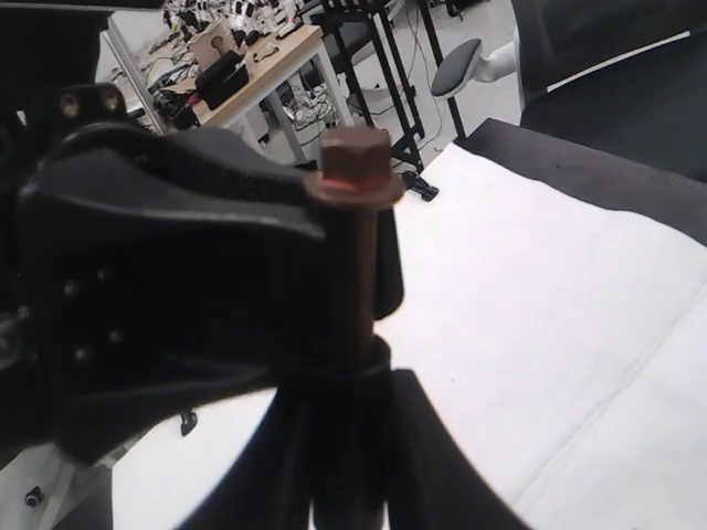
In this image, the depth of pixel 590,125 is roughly 90.6 centimetres.
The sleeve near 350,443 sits 9.8 centimetres from the camera.
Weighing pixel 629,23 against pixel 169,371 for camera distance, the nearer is pixel 169,371.
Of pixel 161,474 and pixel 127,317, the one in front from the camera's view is pixel 127,317.
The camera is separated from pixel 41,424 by 12.7 centimetres.
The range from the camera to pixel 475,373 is 43.7 centimetres.
